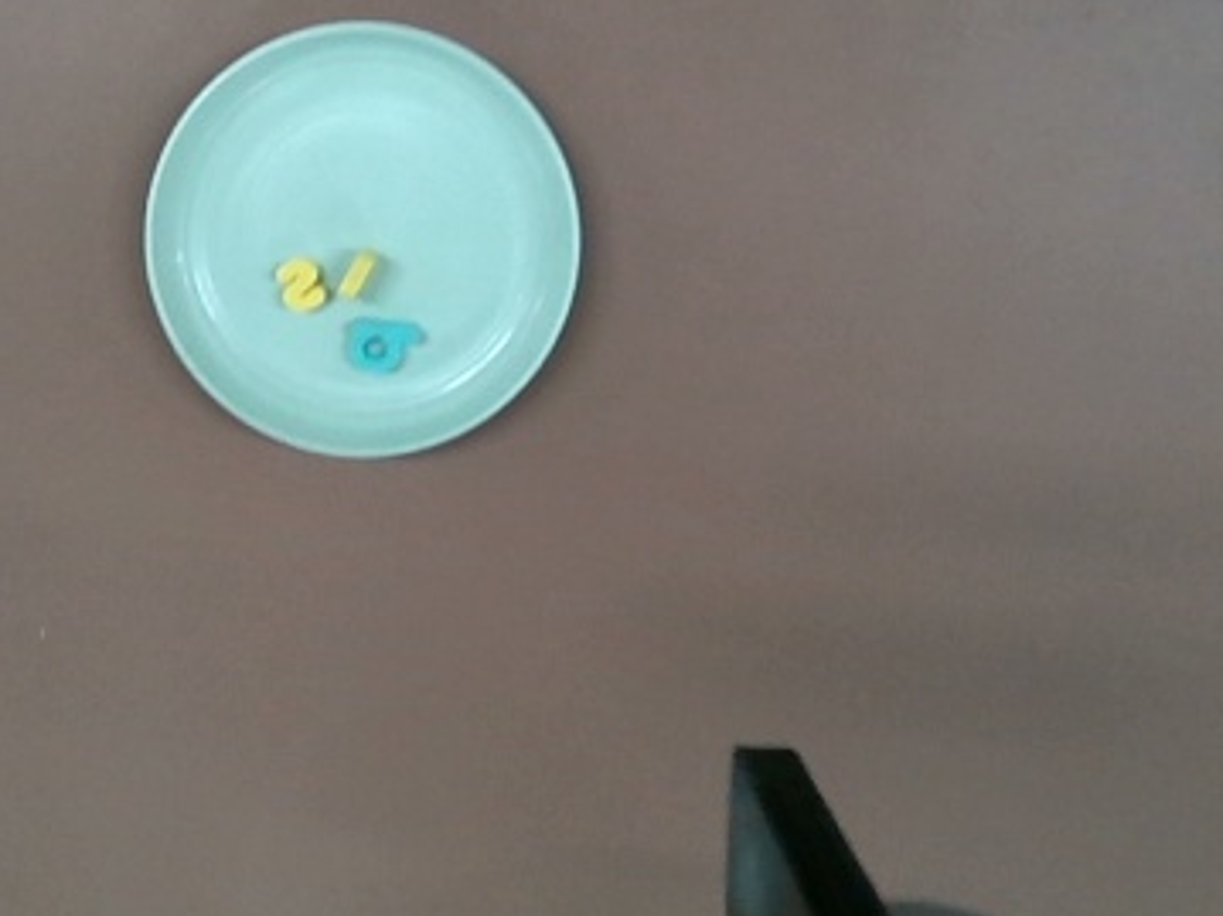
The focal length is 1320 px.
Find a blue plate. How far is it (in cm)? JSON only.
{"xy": [338, 144], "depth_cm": 61.7}
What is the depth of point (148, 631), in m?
0.66
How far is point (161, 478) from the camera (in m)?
0.65
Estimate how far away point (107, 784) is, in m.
0.67
